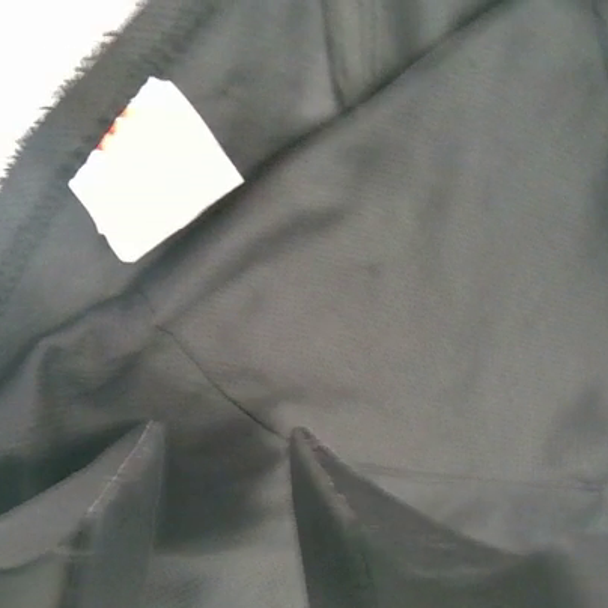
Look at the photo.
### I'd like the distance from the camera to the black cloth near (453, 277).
That's 16.7 cm.

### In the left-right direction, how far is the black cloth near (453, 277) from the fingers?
Best guess: 6.6 cm to the right.

